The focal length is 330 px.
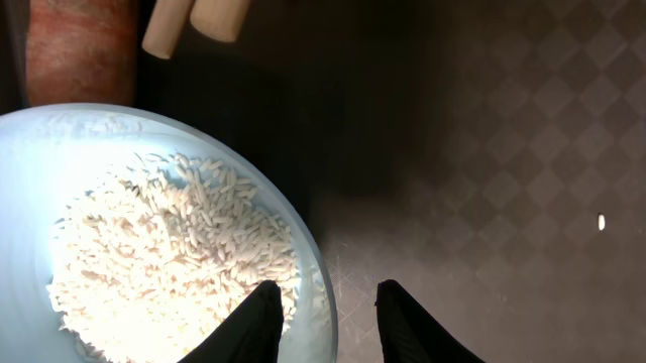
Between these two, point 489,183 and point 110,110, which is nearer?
point 110,110

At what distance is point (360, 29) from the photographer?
0.118 m

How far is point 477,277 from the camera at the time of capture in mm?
135

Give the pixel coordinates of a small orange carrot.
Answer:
(82, 50)

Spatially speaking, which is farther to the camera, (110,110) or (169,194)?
(169,194)

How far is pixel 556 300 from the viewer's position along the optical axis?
0.450 ft

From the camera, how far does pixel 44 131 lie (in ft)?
0.282

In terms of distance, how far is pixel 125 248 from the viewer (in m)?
0.115

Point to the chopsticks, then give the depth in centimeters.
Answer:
(197, 20), 5.3 centimeters

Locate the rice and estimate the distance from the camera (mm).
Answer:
(162,251), 114 mm

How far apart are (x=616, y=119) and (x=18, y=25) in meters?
0.222

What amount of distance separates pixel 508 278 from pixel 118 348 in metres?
0.155

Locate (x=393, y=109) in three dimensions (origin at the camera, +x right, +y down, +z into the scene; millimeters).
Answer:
(25, -27, 123)

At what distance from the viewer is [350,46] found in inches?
4.66

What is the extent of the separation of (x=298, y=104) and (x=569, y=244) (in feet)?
0.404

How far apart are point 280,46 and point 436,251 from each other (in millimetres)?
100

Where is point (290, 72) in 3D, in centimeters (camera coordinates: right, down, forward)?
(-1.3, -4.0, 12.0)

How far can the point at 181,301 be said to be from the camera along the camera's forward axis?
11.7 centimetres

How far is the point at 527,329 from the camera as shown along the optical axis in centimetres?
13.9
